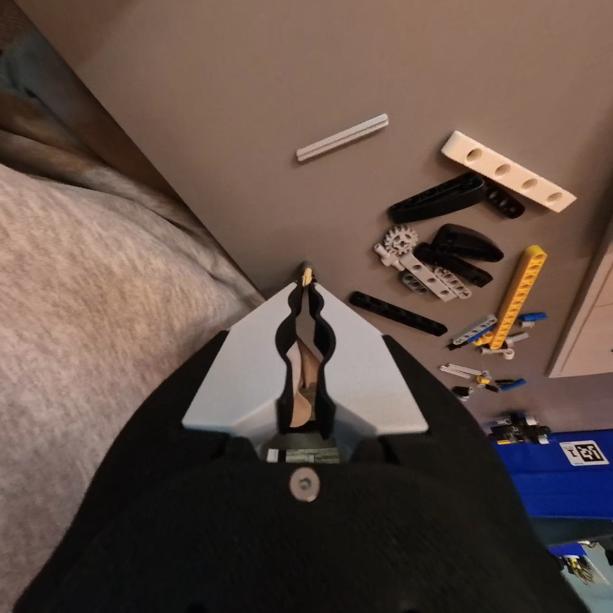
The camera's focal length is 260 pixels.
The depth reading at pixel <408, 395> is 72 mm.
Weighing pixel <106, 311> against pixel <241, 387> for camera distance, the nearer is pixel <241, 387>.
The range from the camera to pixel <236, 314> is 172 mm.
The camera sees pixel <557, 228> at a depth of 139 mm.
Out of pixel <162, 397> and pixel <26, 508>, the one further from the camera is pixel <26, 508>.
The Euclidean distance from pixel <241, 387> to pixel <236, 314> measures 104 mm.
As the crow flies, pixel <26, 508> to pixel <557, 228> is 267 mm.
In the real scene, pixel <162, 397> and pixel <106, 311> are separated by 74 mm, point to point.
